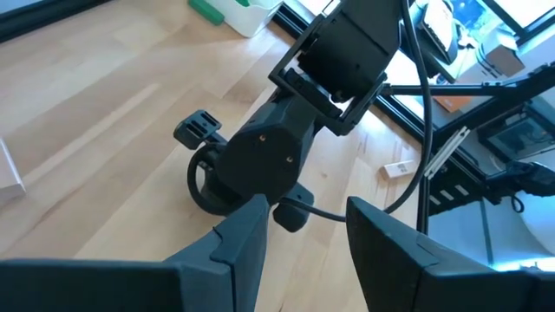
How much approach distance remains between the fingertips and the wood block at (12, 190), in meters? Approximately 0.148 m.
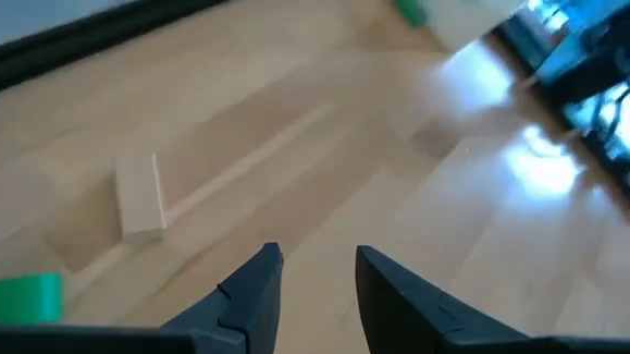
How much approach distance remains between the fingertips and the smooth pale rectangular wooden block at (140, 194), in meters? Approximately 0.144 m.
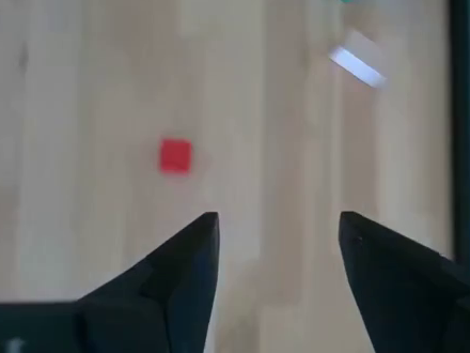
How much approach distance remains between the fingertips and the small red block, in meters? Approximately 0.246 m.
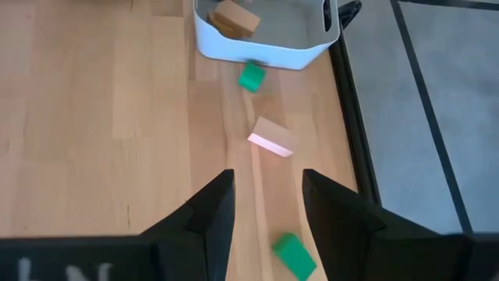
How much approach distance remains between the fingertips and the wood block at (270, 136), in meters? Approximately 0.220 m.
